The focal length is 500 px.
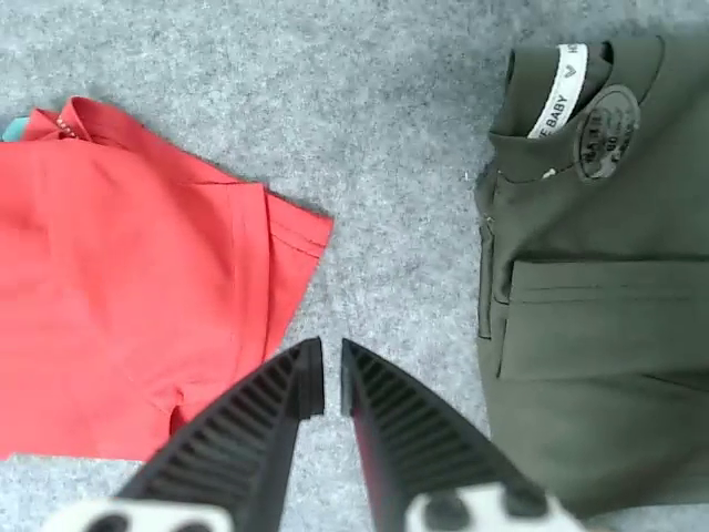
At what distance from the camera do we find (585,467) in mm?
247

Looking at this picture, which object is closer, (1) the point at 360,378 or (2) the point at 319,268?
(1) the point at 360,378

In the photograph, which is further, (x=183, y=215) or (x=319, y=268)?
(x=319, y=268)

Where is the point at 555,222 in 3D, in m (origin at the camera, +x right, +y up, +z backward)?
(0.091, 0.020, -0.226)

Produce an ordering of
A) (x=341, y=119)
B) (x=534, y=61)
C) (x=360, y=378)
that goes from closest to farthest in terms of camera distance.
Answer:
1. (x=360, y=378)
2. (x=534, y=61)
3. (x=341, y=119)

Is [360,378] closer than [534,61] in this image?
Yes

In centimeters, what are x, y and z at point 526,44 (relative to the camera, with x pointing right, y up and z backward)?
(7.4, 9.4, -21.3)

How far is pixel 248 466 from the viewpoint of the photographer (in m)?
0.09

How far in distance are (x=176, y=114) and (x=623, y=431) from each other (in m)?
0.26

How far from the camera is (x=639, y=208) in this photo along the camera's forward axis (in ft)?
0.73

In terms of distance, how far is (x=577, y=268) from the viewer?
0.23 meters

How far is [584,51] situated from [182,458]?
20.6cm

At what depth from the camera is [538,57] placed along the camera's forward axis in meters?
0.20

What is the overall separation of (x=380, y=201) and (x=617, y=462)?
0.566 ft

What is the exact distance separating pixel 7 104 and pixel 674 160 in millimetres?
307

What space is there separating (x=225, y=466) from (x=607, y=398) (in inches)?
8.34

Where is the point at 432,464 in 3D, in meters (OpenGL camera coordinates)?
(0.014, -0.034, -0.086)

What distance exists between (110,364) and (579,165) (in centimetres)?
22.1

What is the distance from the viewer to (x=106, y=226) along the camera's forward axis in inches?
8.05

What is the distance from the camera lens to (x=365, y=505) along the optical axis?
263 millimetres

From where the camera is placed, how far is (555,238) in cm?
22.8

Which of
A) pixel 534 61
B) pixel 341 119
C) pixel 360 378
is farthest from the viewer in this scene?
pixel 341 119

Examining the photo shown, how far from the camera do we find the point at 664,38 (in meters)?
0.21
